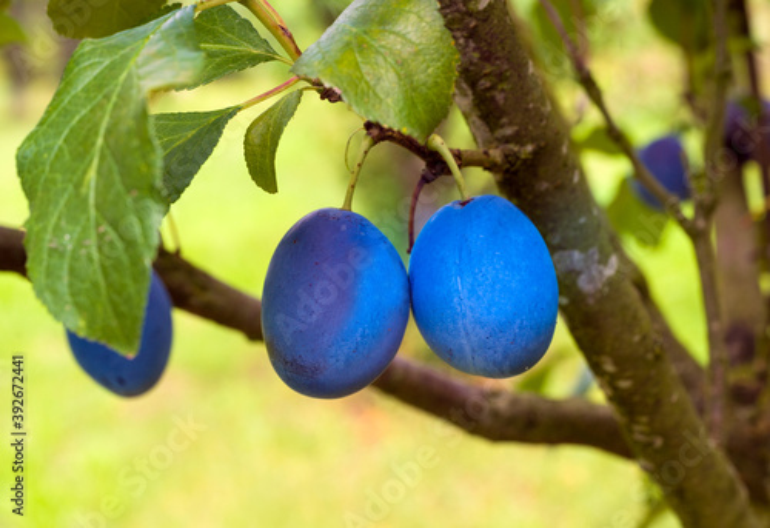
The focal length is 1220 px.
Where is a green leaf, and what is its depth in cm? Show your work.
Location: (103, 179)
Edge pixels: (76, 330), (128, 31)
Apparent span = √((128 - 76)² + (330 - 31)²) = 303 px
True span ≈ 5.8 cm
Distance from the camera = focal length · true span / apparent span = 1220 · 5.8 / 303 = 23.4 cm
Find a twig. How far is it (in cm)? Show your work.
Location: (459, 154)
Edge pixels: (367, 133), (530, 156)
Apparent span = √((530 - 367)² + (156 - 133)²) = 165 px
True span ≈ 4.1 cm
Distance from the camera = focal length · true span / apparent span = 1220 · 4.1 / 165 = 30.3 cm
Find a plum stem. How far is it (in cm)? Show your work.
Location: (358, 171)
Edge pixels: (345, 210), (368, 136)
Apparent span = √((368 - 345)² + (210 - 136)²) = 77 px
True span ≈ 1.8 cm
Distance from the camera = focal length · true span / apparent span = 1220 · 1.8 / 77 = 28.5 cm
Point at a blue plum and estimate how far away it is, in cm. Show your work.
Location: (333, 304)
Edge pixels: (324, 397), (342, 210)
Apparent span = √((342 - 324)² + (397 - 210)²) = 188 px
True span ≈ 4.4 cm
Distance from the camera = focal length · true span / apparent span = 1220 · 4.4 / 188 = 28.6 cm
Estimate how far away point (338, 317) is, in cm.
28.3
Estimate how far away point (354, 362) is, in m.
0.28
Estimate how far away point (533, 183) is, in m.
0.32
